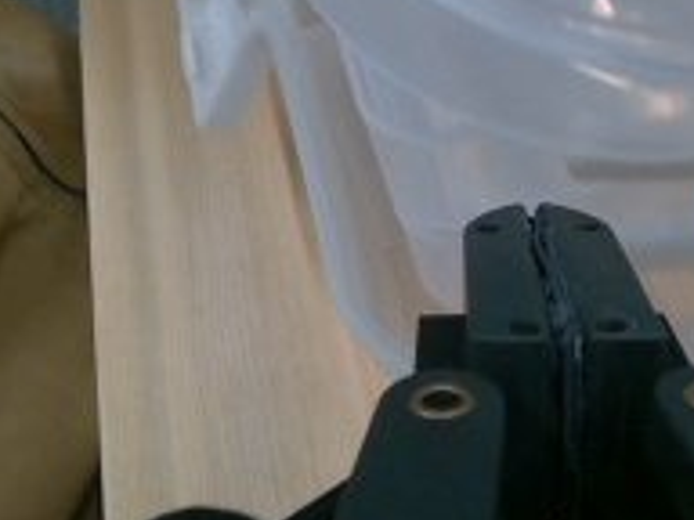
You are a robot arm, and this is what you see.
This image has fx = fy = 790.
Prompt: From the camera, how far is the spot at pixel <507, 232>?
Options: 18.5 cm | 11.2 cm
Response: 11.2 cm

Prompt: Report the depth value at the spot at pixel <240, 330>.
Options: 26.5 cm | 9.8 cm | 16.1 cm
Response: 26.5 cm

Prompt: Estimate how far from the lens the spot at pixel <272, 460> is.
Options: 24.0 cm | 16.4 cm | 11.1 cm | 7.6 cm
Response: 24.0 cm

